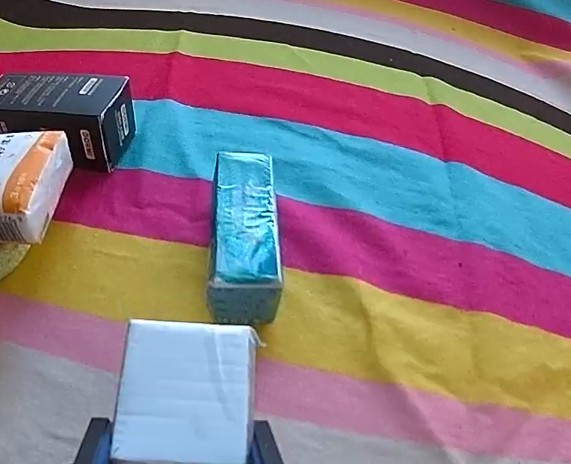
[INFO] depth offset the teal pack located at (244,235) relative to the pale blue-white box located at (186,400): 6.8 centimetres
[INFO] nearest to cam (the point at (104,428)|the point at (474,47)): the point at (104,428)
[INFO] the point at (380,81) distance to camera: 32.9 centimetres
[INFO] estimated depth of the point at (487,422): 17.3 centimetres
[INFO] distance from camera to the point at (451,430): 16.8 centimetres
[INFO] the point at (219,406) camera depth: 10.6 centimetres
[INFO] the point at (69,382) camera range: 15.7 centimetres
